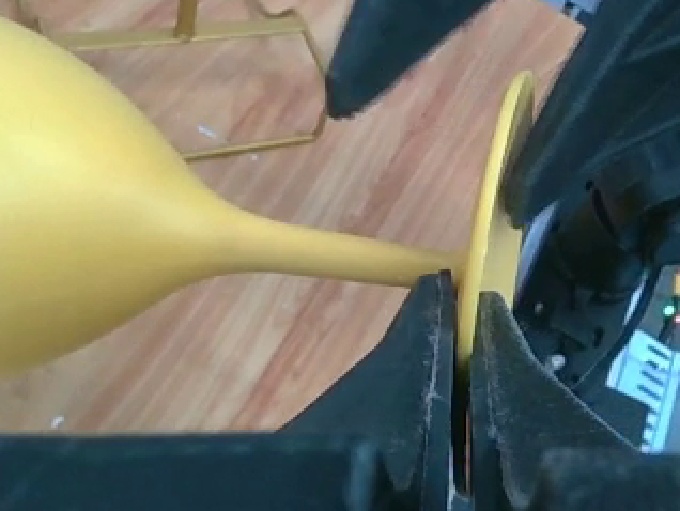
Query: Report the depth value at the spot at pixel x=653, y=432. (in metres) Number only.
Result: 0.495
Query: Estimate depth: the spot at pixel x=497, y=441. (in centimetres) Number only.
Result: 7.8
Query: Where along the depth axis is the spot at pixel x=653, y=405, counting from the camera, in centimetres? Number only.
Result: 50.5
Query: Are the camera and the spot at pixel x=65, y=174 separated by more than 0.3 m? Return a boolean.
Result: False
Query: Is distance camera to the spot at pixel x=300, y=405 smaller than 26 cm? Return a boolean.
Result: False
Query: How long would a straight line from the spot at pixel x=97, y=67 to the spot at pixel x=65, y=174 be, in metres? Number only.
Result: 0.406
